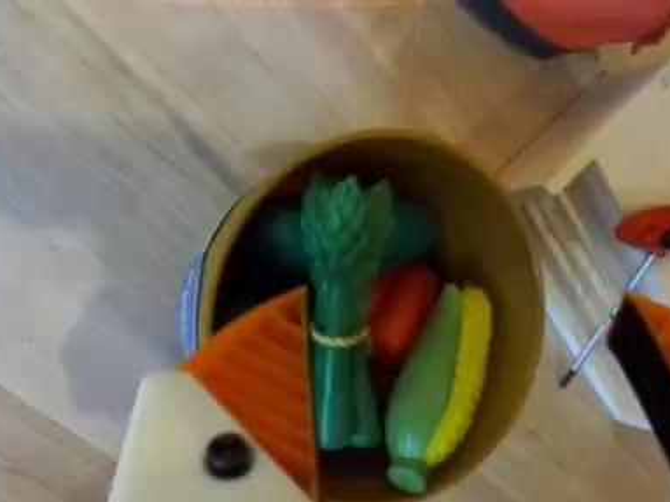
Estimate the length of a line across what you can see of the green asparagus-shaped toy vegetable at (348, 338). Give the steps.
Real size ≈ 10.6 cm
Endpoints: (348, 179), (348, 446)
Size in pixels = 446 - 179 = 267 px
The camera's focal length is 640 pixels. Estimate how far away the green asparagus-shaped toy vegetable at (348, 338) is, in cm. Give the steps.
Depth = focal length * real size / size in pixels = 640 * 10.6 / 267 = 25.4 cm
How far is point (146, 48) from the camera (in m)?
0.299
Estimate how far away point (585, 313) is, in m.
0.375
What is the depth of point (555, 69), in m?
0.396
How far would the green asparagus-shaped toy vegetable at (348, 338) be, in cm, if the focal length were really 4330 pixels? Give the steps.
Depth = focal length * real size / size in pixels = 4330 * 10.6 / 267 = 171.9 cm
